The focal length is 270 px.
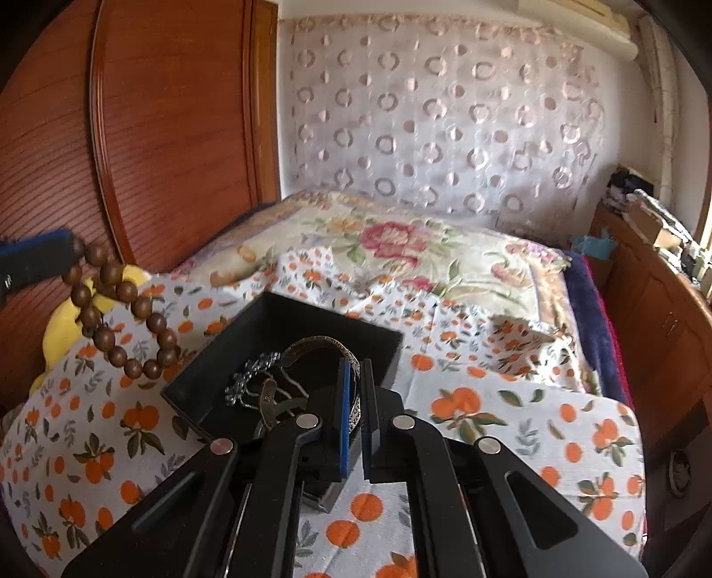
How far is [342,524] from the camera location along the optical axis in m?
0.132

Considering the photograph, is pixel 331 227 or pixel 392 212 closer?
pixel 331 227

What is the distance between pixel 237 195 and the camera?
1.096 metres

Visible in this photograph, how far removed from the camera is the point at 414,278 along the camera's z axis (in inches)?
32.47

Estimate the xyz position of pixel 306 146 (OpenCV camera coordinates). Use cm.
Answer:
(-38.1, -120.6, 189.8)

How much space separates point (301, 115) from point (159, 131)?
1453 millimetres

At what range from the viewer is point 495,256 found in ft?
3.091

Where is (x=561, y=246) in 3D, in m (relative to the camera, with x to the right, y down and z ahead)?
(1.482, -0.380, 1.530)

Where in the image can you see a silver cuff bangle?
[300,348]

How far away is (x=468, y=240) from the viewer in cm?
102.6

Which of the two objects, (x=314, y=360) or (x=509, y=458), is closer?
(x=509, y=458)

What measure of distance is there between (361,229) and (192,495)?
3.578 feet

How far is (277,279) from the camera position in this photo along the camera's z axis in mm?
641

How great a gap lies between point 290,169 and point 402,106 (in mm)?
1044

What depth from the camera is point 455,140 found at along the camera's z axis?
1.516 metres

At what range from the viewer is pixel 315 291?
69.0cm

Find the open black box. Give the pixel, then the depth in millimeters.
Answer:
(378, 338), 198 millimeters

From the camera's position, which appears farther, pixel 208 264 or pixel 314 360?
pixel 208 264

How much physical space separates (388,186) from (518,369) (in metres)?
1.727
